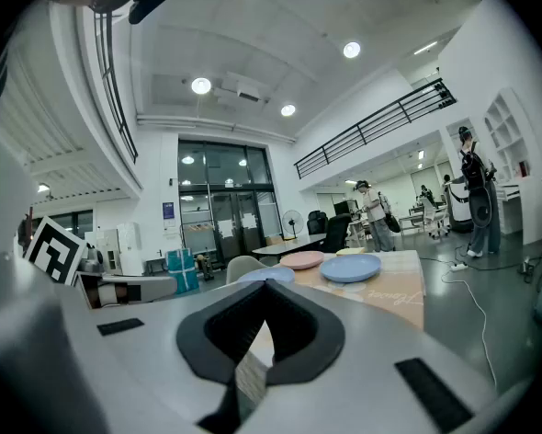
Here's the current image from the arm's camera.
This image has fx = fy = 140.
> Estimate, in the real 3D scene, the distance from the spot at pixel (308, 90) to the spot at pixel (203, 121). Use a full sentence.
In the real scene, the spot at pixel (308, 90) and the spot at pixel (203, 121) are separated by 3.82 meters, point to point.
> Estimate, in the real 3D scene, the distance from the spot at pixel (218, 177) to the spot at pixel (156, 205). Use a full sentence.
In the real scene, the spot at pixel (218, 177) and the spot at pixel (156, 205) are separated by 2.12 meters, point to point.
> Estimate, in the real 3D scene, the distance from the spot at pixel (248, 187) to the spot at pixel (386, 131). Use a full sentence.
In the real scene, the spot at pixel (248, 187) and the spot at pixel (386, 131) are separated by 4.76 meters, point to point.
